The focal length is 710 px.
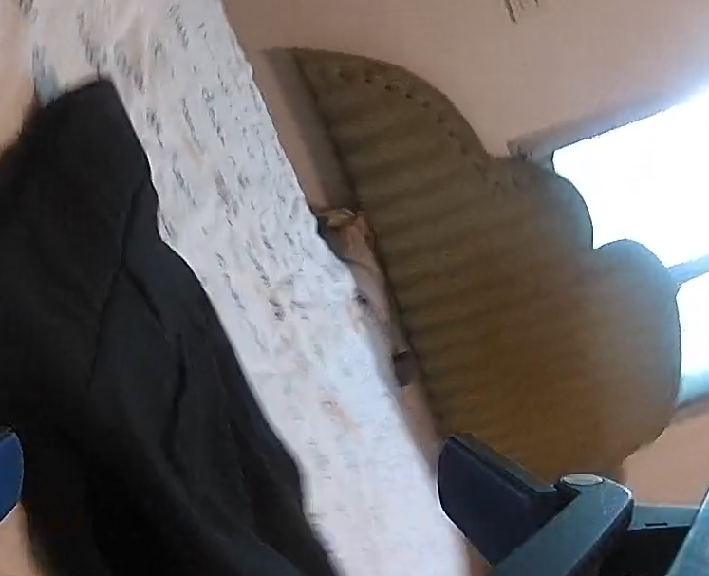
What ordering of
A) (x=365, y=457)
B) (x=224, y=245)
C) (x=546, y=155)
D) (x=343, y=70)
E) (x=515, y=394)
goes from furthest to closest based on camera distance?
(x=515, y=394), (x=546, y=155), (x=343, y=70), (x=365, y=457), (x=224, y=245)

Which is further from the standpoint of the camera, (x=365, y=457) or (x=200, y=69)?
(x=365, y=457)

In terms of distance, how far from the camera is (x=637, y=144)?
5.746ft

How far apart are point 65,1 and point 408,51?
4.349ft

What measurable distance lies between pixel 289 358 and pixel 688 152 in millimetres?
1601

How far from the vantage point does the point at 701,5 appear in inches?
59.91

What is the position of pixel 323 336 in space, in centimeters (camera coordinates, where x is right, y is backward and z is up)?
(-3.2, -72.3, -4.9)

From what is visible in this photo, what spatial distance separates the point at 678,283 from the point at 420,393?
2.750 ft

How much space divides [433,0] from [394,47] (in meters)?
0.143

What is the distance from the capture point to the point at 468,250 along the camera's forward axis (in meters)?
1.764

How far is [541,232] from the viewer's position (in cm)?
175.2

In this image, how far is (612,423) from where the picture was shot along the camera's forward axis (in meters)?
2.125

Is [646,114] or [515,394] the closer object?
[646,114]

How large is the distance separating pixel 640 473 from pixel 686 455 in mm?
189

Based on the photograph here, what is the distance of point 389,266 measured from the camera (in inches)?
69.70

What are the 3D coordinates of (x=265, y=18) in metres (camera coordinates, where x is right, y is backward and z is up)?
(-0.186, -1.486, 0.599)

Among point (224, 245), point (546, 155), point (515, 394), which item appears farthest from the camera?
point (515, 394)

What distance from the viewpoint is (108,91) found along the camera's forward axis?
287mm

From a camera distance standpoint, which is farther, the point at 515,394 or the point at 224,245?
the point at 515,394

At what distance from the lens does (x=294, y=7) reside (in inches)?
58.25

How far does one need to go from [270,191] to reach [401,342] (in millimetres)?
1128

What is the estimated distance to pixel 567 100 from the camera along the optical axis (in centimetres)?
163.2

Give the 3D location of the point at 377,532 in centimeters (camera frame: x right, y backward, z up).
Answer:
(3.0, -73.9, -26.5)
